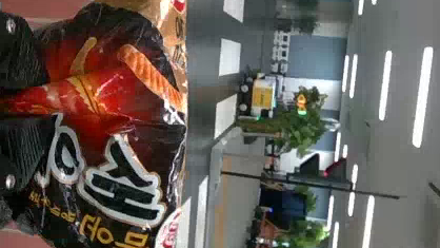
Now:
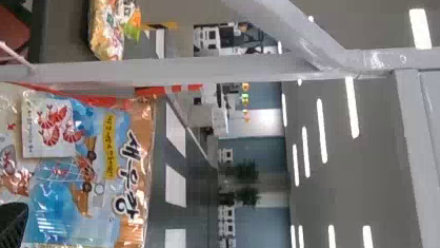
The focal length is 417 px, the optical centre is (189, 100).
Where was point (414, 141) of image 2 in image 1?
out of view
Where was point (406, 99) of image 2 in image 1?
out of view
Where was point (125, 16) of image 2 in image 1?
out of view
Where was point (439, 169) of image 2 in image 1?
out of view
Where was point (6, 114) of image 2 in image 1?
out of view
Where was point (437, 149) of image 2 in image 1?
out of view
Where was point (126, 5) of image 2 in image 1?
out of view
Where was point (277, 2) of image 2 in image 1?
out of view
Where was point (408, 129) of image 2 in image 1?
out of view
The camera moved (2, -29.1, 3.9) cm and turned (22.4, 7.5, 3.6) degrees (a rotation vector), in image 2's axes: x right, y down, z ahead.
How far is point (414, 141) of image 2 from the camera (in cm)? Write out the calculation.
Match in image 1: out of view, so can't triangulate
Depth ≈ 24.6 cm
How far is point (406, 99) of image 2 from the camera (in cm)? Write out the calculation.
Match in image 1: out of view, so can't triangulate
Depth ≈ 25.5 cm
